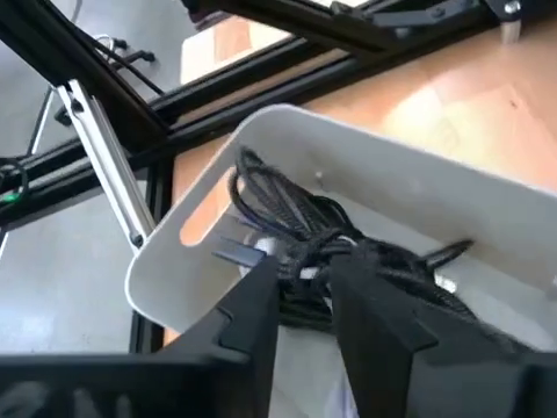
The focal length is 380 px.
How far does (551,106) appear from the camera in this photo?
0.23m

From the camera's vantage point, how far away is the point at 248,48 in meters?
0.39

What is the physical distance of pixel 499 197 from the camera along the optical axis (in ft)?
0.49

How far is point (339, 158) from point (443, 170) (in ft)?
0.21

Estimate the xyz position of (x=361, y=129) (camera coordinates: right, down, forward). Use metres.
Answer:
(0.039, -0.038, 0.178)

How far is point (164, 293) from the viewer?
8.18 inches

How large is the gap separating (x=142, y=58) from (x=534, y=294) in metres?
2.26

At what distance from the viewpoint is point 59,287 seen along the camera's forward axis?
57.07 inches

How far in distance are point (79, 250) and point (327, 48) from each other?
1489 mm

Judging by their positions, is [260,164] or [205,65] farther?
[205,65]

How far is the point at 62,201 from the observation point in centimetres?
39.5

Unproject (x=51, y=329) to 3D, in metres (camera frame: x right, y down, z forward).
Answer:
(-0.829, 0.439, 1.359)

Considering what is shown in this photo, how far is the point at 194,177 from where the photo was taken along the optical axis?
1.100ft

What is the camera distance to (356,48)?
0.28 m

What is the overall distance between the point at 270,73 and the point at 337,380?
0.26m

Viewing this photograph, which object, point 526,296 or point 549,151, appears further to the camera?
point 549,151

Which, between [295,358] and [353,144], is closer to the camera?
[353,144]
